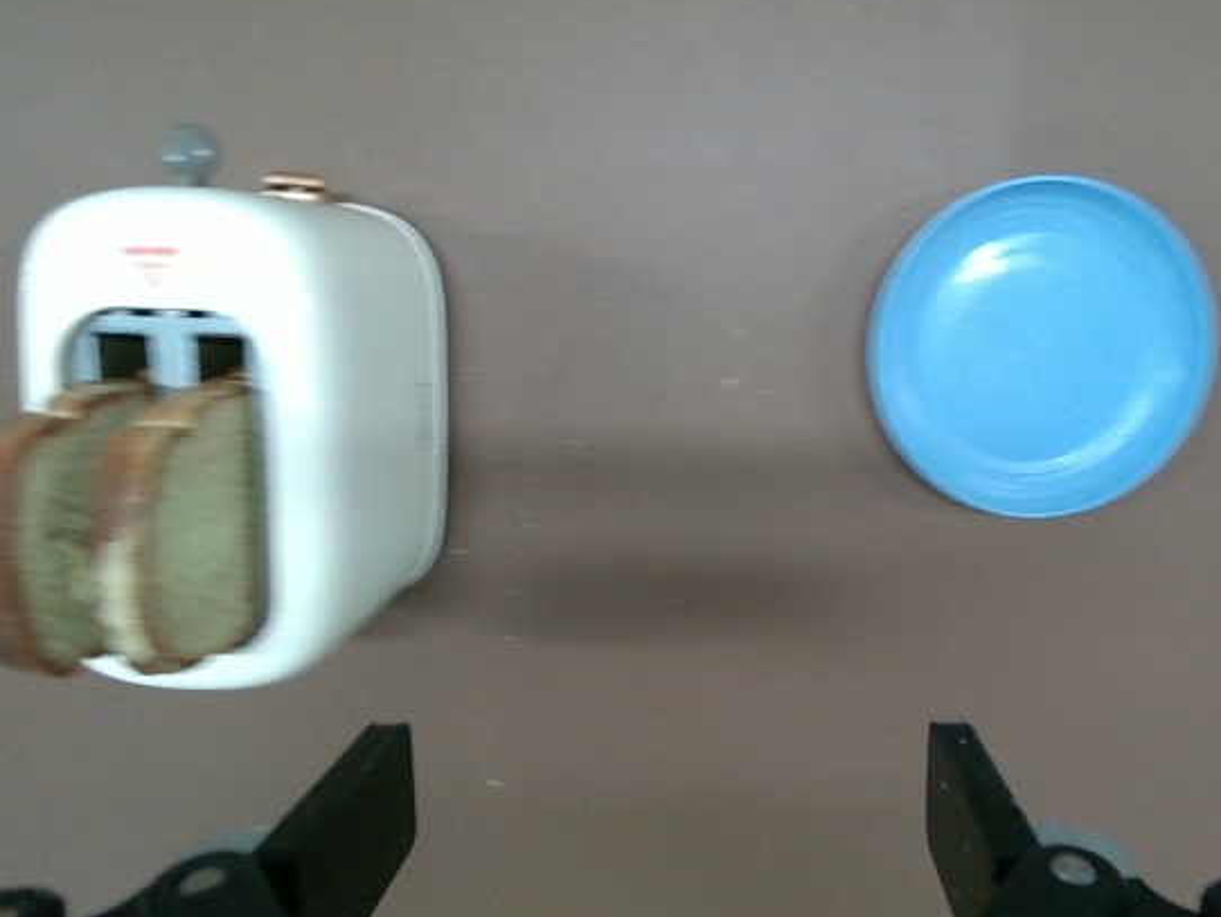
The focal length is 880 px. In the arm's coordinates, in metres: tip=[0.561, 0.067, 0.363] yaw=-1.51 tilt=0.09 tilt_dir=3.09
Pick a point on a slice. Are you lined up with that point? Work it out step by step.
Slice: pixel (48, 447)
Spot straight below the gripper: (717, 406)
Gap right in the picture ≈ -0.239 m
Gap up in the picture ≈ 0.027 m (measured parallel to the ground, though from here the point appears below the landing spot)
Picture right, in the arm's axes = (cos(yaw), sin(yaw)) = (cos(-1.51), sin(-1.51)) = (0.061, -0.998)
Picture up, in the arm's axes = (-sin(yaw), cos(yaw)) = (0.998, 0.061)
Move = gap right × picture right + gap up × picture up = -0.239 × (0.061, -0.998) + 0.027 × (0.998, 0.061) = (0.012, 0.240) m
Target = tip + move = (0.561, 0.067) + (0.012, 0.240) = (0.573, 0.307) m
Length of the move = √(0.012² + 0.240²) = 0.240 m
Lined up (within 0.02 m)? 0.240 ≥ 0.02, so no
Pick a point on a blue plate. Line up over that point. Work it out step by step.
Blue plate: pixel (1044, 339)
Spot straight below the gripper: (717, 406)
Gap right in the picture ≈ 0.196 m
Gap up in the picture ≈ 0.037 m
Picture right, in the arm's axes = (cos(yaw), sin(yaw)) = (cos(-1.51), sin(-1.51)) = (0.061, -0.998)
Picture up, in the arm's axes = (-sin(yaw), cos(yaw)) = (0.998, 0.061)
Move = gap right × picture right + gap up × picture up = 0.196 × (0.061, -0.998) + 0.037 × (0.998, 0.061) = (0.049, -0.193) m
Target = tip + move = (0.561, 0.067) + (0.049, -0.193) = (0.610, -0.126) m
Length of the move = √(0.049² + (-0.193)²) = 0.199 m
Already lined up (within 0.02 m)? 0.199 ≥ 0.02, so no
